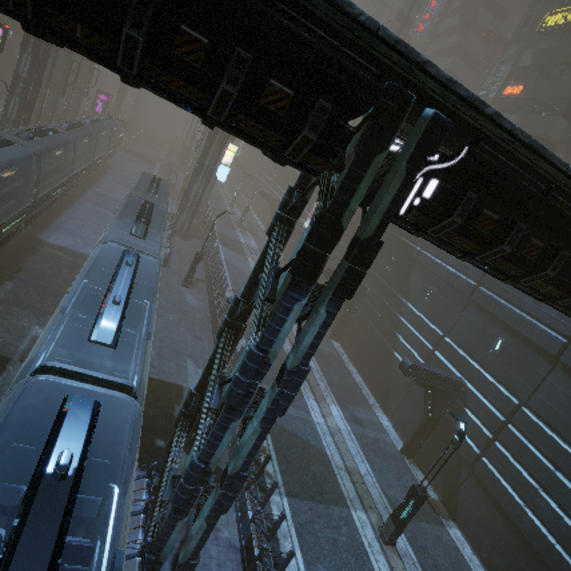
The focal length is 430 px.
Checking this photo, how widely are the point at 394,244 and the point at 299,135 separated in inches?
981

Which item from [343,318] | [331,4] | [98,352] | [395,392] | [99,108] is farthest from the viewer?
[99,108]

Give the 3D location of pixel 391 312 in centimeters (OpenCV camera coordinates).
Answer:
(697, 185, 2771)

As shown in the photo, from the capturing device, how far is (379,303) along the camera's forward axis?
29344 mm

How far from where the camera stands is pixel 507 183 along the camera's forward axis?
7.49 meters

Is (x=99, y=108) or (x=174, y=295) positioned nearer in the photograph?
(x=174, y=295)

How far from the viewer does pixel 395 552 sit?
580 inches

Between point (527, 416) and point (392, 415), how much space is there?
860 centimetres

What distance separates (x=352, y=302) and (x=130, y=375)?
20.9 m

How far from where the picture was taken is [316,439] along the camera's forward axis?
19.1 meters

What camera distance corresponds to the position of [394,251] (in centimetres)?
3048

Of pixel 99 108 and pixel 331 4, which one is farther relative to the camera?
pixel 99 108

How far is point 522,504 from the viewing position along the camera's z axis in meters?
15.8

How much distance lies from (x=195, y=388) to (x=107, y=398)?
3559 millimetres

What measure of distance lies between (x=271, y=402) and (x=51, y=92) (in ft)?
138

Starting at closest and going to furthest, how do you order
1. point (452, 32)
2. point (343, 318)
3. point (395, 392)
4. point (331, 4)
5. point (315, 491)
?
point (331, 4) → point (315, 491) → point (395, 392) → point (343, 318) → point (452, 32)

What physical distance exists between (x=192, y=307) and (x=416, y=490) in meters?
16.3

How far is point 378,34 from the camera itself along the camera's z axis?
5377mm

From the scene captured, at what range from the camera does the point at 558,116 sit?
1340 inches

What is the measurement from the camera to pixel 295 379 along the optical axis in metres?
8.83

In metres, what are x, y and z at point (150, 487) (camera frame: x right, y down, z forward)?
(-3.66, 5.51, 11.40)

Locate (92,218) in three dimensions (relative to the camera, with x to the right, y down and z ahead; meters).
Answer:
(-15.53, -5.34, 35.20)

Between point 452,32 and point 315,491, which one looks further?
point 452,32
